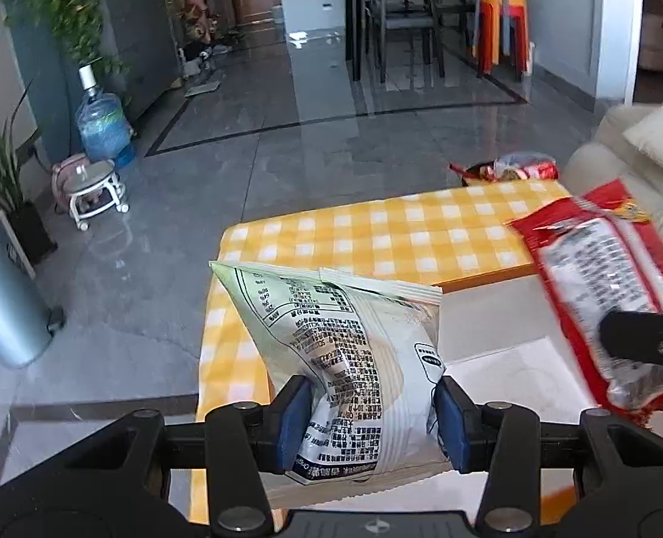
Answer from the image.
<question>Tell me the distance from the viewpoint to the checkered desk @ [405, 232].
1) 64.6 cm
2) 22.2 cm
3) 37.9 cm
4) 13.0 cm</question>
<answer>1) 64.6 cm</answer>
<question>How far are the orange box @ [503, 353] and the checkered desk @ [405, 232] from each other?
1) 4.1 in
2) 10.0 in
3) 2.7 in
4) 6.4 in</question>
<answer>2) 10.0 in</answer>
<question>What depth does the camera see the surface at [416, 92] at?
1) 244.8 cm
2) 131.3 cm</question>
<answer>1) 244.8 cm</answer>
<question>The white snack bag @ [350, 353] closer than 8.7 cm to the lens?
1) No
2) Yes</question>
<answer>1) No</answer>
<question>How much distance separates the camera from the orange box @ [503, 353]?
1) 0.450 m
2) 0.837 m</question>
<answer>1) 0.450 m</answer>
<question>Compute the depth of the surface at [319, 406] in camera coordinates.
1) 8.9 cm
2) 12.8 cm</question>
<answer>2) 12.8 cm</answer>
